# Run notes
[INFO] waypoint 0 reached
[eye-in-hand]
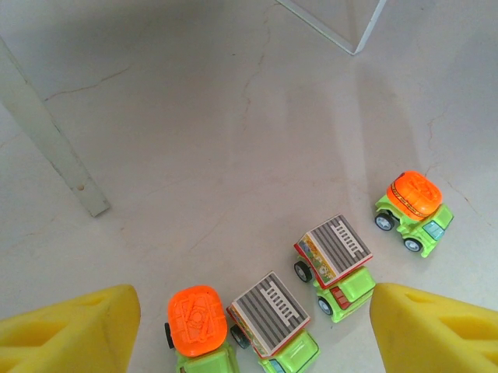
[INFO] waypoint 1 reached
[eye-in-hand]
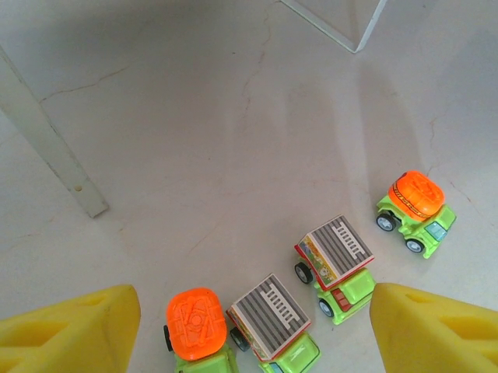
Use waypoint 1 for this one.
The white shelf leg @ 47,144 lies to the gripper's left.
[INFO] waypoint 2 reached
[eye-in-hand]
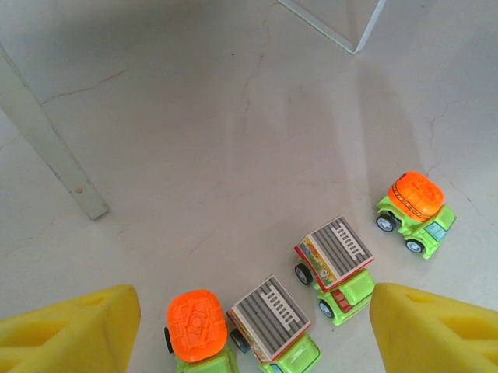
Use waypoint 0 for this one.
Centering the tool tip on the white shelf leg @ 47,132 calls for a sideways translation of 3 in left.
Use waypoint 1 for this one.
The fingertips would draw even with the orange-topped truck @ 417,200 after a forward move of 4 in.
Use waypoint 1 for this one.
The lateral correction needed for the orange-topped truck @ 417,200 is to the right.
